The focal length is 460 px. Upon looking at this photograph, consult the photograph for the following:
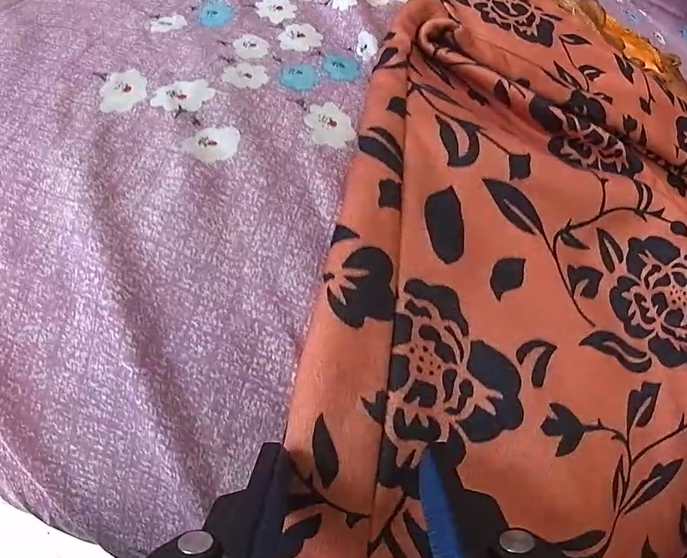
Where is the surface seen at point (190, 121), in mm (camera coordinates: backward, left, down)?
(-164, 58, -62)

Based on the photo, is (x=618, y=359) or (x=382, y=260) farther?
(x=618, y=359)

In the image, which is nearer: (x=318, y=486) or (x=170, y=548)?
(x=170, y=548)

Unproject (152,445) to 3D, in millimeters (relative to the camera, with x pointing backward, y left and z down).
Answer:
(-120, 56, 47)

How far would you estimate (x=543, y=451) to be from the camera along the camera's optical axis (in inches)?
5.55

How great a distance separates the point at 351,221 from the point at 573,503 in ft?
0.417

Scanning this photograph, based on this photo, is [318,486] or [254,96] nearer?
[318,486]

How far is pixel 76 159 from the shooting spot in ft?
0.476

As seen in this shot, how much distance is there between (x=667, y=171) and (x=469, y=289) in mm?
228

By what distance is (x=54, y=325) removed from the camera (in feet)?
0.409

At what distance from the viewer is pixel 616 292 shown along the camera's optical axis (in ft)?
0.617

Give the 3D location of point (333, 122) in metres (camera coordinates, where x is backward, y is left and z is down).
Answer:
(-0.185, 0.004, -0.065)

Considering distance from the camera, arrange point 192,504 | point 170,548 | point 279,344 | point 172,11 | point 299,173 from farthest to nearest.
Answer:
1. point 172,11
2. point 299,173
3. point 279,344
4. point 192,504
5. point 170,548

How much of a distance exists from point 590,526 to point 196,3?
301 millimetres

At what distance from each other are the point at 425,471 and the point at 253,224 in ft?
0.313

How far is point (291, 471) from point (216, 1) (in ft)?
0.749

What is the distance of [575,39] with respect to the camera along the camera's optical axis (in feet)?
0.821

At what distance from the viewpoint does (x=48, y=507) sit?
0.114 m

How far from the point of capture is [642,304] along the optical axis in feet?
0.620

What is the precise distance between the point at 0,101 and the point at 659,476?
33.0cm

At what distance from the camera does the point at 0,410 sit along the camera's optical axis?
109 mm

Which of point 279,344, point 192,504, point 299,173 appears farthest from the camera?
point 299,173

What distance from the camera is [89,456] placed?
11.5 cm
